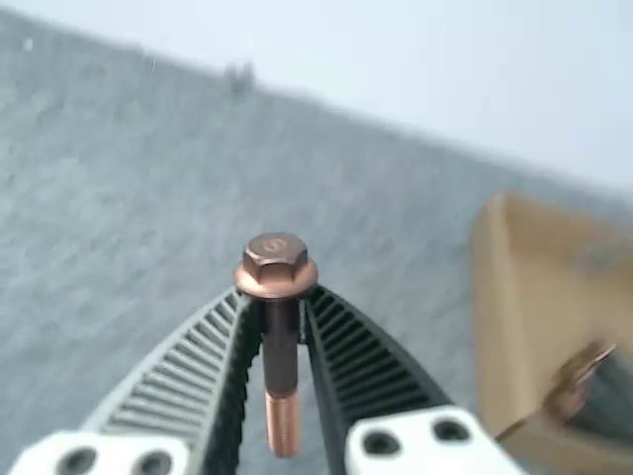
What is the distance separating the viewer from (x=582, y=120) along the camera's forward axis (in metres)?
0.441

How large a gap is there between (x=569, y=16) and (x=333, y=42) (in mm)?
207

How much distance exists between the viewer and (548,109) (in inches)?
17.36

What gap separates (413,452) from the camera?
72mm

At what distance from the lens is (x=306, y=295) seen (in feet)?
0.373

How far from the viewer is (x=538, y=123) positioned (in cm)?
45.2

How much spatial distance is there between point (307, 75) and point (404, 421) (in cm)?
43.9

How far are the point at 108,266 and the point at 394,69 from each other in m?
0.322

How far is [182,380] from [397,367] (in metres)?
0.044

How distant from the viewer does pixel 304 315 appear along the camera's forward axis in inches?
4.57

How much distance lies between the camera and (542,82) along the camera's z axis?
0.425m

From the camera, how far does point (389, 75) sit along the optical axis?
44.9 centimetres

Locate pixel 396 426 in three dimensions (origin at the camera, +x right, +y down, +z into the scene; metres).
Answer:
(0.014, 0.031, 0.076)

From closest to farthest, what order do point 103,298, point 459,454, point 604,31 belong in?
point 459,454, point 103,298, point 604,31

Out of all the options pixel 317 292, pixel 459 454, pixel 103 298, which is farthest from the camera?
pixel 103 298

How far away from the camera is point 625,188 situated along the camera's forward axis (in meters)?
0.481

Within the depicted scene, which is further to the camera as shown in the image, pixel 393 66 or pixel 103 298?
pixel 393 66

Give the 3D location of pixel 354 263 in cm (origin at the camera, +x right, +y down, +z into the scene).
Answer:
(2.9, 1.7, 33.0)

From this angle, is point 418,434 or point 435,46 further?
point 435,46

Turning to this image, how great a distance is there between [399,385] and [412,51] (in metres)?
0.407

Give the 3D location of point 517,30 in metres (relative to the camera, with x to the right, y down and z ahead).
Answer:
(0.180, -0.187, 0.397)

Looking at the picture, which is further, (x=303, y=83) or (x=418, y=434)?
(x=303, y=83)

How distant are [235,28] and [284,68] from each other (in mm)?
60
